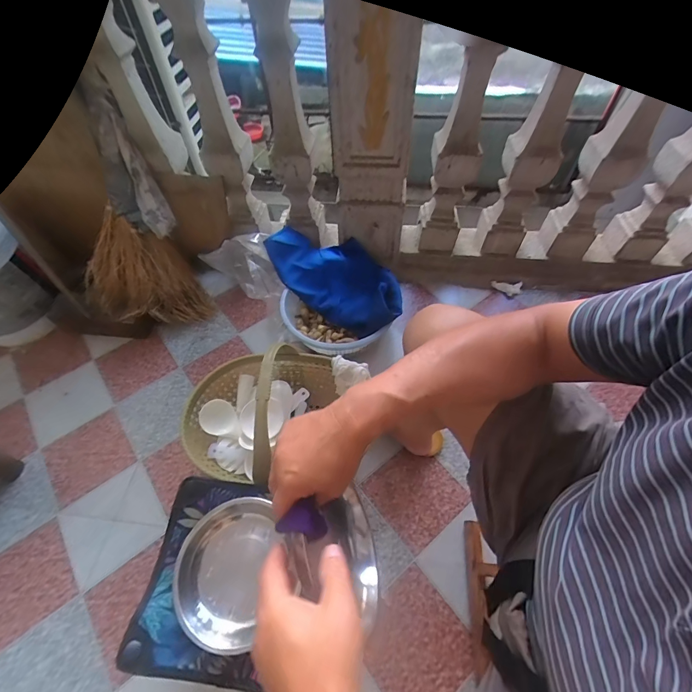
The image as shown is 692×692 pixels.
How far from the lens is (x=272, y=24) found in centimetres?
75.8

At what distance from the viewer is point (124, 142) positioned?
37.26 inches

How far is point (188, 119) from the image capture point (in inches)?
42.18

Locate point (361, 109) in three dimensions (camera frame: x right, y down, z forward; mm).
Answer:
(34, -528, 795)

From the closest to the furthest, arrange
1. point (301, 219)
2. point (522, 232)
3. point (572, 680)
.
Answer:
point (572, 680), point (522, 232), point (301, 219)

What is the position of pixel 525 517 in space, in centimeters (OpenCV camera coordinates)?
(22.6, 21.6, 44.8)

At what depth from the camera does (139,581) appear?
0.725 m

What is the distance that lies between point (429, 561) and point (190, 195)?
112.4cm

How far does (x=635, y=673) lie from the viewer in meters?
0.237

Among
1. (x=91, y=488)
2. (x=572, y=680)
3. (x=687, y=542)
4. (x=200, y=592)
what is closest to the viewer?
(x=687, y=542)

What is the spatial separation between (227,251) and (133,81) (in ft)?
1.470

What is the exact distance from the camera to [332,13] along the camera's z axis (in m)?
0.695

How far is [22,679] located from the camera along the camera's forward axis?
0.640 m

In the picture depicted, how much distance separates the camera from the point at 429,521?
2.531ft

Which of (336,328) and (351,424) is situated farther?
(336,328)

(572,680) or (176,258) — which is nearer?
(572,680)

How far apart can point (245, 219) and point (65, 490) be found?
0.847m

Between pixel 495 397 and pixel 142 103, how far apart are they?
110.6 cm

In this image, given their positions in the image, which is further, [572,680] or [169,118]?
[169,118]

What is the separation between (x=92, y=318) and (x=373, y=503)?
0.917m

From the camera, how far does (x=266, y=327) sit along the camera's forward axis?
42.37 inches

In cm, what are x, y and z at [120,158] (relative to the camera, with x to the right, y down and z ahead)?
(-60.2, -50.1, 95.3)

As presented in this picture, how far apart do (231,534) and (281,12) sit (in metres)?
0.992
